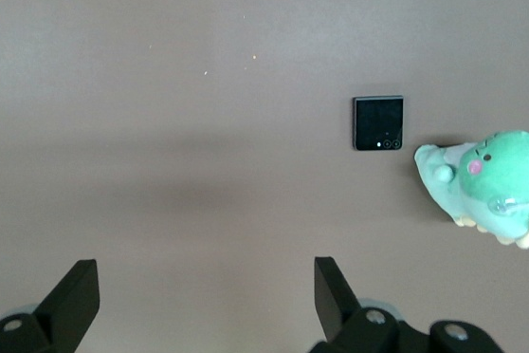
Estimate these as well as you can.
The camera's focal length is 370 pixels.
Query: Based on the image, is the black phone at (x=376, y=115) more than 200 millimeters across? Yes or no?
Result: No.
Query: Would a person carrying the black phone at (x=376, y=115) over to the plush toy at (x=480, y=181) have to move it toward the right or the left side of the photo?
Result: right
Query: Relative to the photo, should the black phone at (x=376, y=115) be pushed down or up so it arrives at the plush toy at (x=480, y=181)?
Result: down
